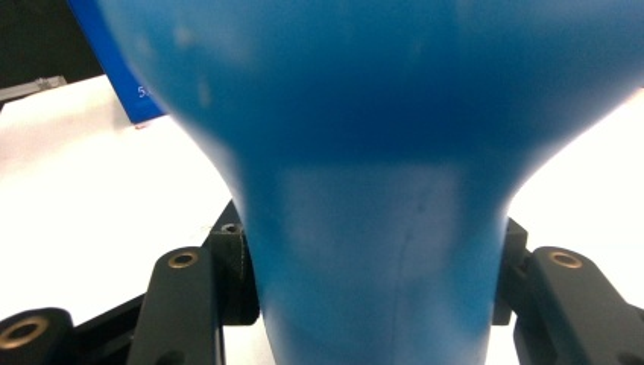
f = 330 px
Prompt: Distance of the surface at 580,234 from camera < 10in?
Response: Yes

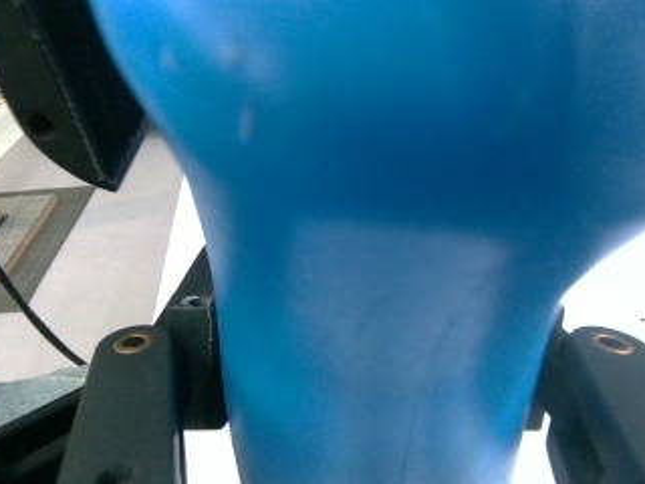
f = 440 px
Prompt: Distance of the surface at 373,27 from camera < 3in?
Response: Yes

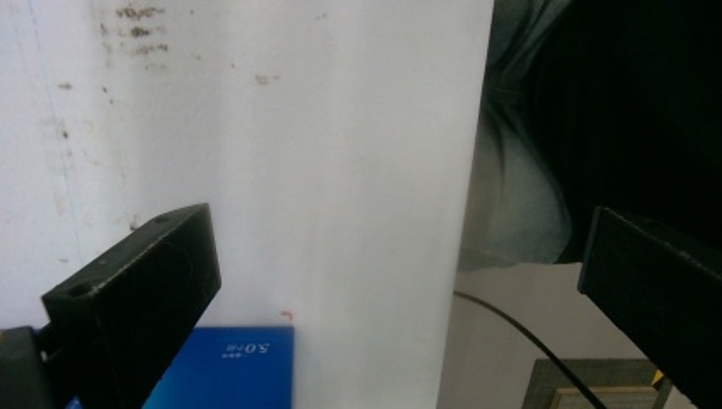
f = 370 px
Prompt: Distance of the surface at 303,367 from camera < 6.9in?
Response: No

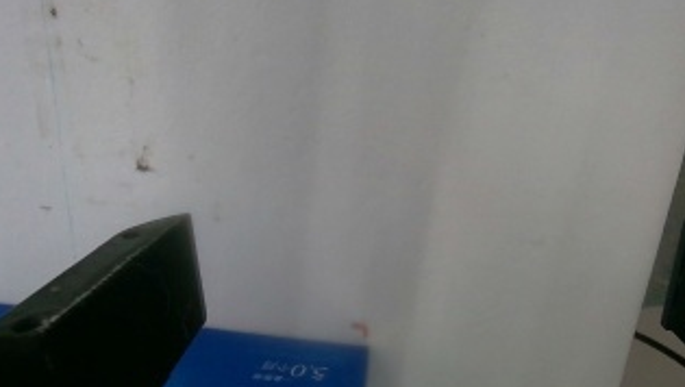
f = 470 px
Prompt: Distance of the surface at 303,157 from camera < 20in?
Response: Yes

